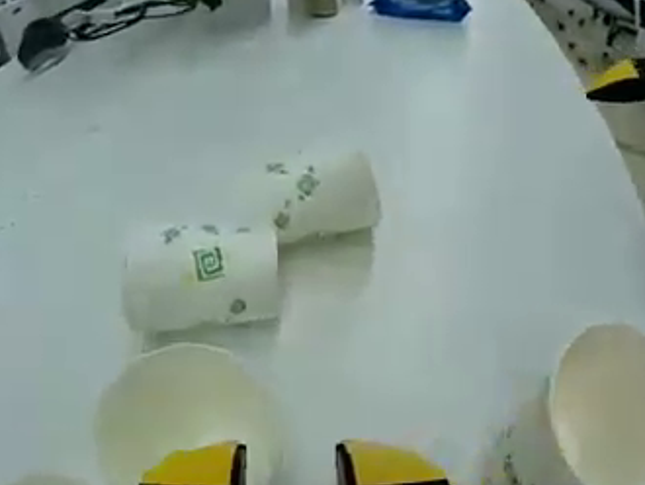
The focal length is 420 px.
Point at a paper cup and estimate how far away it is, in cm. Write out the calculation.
Location: (192, 274)
Opposite edges: (124, 278), (276, 278)
Size in pixels = 276 − 124 = 152 px
Actual size ≈ 8.3 cm
Depth = focal length × actual size / size in pixels = 420 × 8.3 / 152 = 22.9 cm
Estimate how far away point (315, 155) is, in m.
0.26
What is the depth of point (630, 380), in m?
0.13
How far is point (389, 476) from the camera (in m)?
0.09
